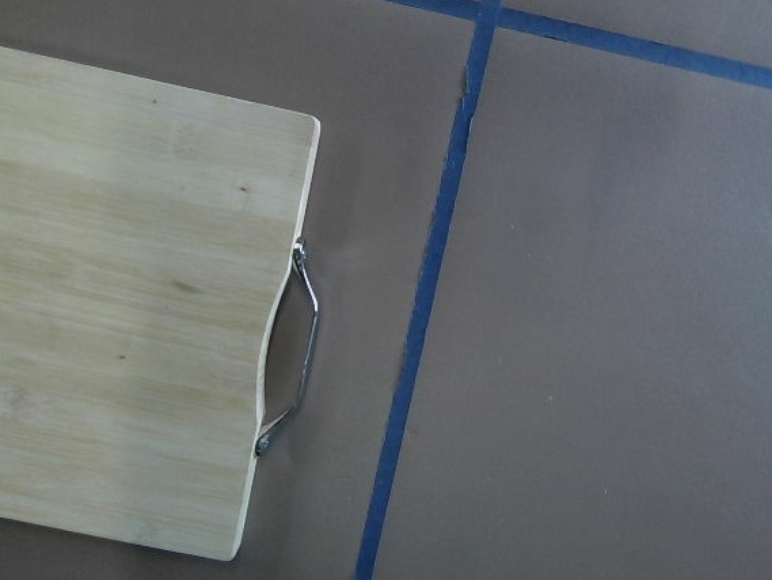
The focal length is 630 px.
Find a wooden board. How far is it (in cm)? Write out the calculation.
Pixel: (155, 198)
Edges: (75, 530), (161, 83)
Size in pixels = sqrt((161 - 75)**2 + (530 - 83)**2) = 455 px
True size ~ 24.2 cm
Distance from the camera = focal length * true size / size in pixels = 630 * 24.2 / 455 = 33.5 cm
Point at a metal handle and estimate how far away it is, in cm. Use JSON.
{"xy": [300, 254], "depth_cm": 33.2}
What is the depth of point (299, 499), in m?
0.347
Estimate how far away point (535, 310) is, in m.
0.343
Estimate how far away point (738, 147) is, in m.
0.339
